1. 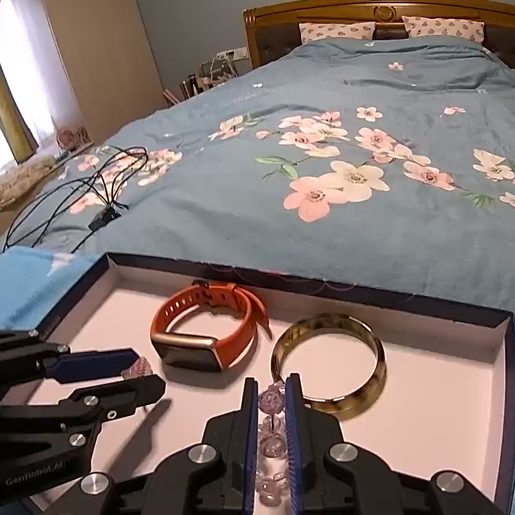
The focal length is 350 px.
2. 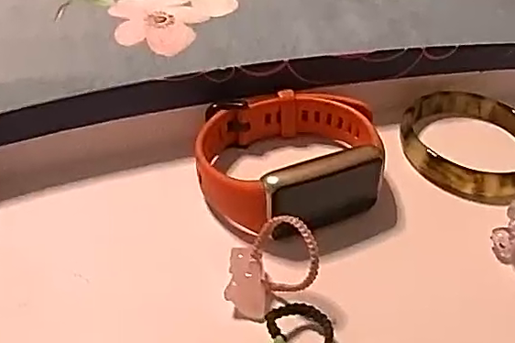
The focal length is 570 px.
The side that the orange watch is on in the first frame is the left.
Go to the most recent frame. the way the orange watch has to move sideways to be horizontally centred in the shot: left.
